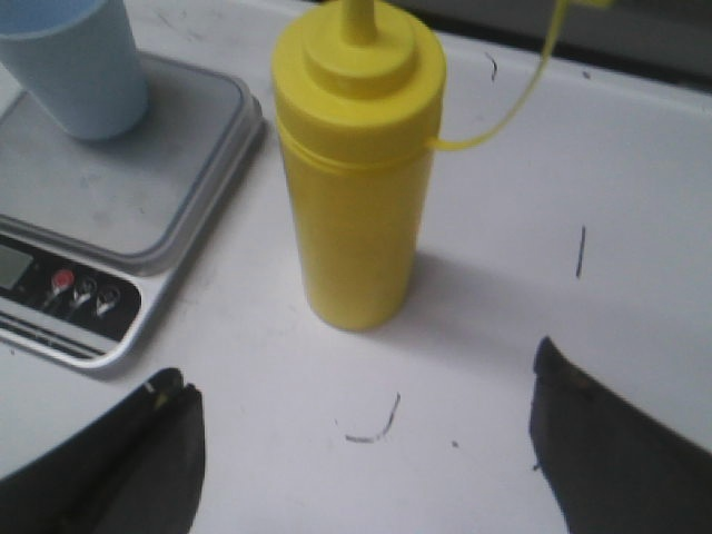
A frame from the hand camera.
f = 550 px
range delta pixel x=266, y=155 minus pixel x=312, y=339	6.6 cm
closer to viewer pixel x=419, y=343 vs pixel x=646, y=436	Pixel x=646, y=436
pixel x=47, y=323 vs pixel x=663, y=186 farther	Pixel x=663, y=186
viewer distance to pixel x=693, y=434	29.0 cm
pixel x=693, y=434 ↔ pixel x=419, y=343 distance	14.9 cm
